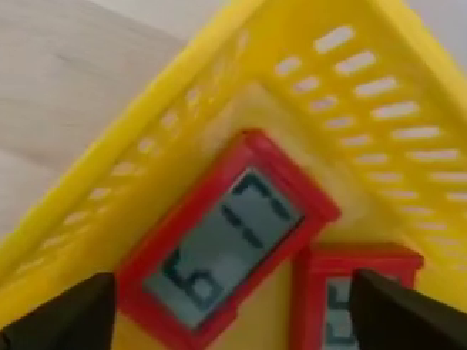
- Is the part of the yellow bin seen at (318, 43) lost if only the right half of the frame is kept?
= no
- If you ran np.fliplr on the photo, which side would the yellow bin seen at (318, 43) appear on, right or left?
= left
